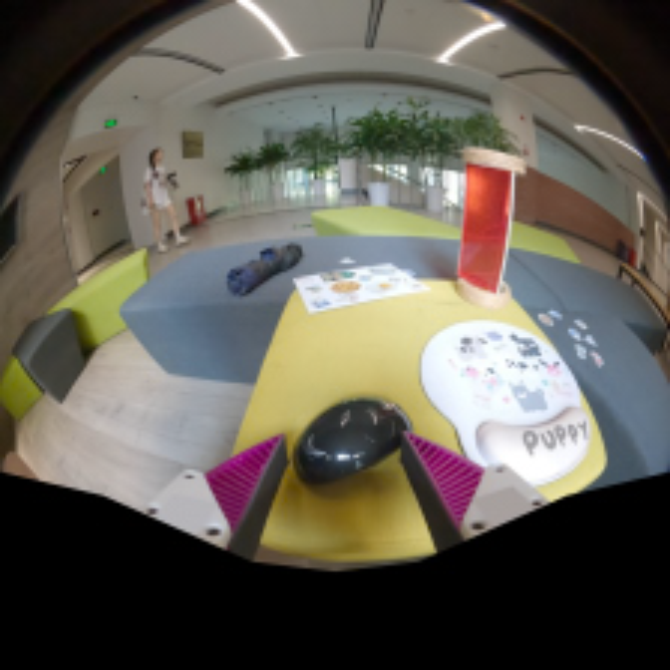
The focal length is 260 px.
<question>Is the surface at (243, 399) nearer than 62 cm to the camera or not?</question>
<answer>no</answer>
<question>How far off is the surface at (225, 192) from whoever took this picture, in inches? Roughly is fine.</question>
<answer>Around 205 in.</answer>
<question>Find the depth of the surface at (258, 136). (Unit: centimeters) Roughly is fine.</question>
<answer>The camera is 522 cm from the surface at (258, 136).</answer>
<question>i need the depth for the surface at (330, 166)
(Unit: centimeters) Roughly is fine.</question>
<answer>About 491 cm from the camera.</answer>
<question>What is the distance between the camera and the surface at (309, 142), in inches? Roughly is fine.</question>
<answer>Around 183 in.</answer>
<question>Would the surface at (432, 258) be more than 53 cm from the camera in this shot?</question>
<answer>yes</answer>
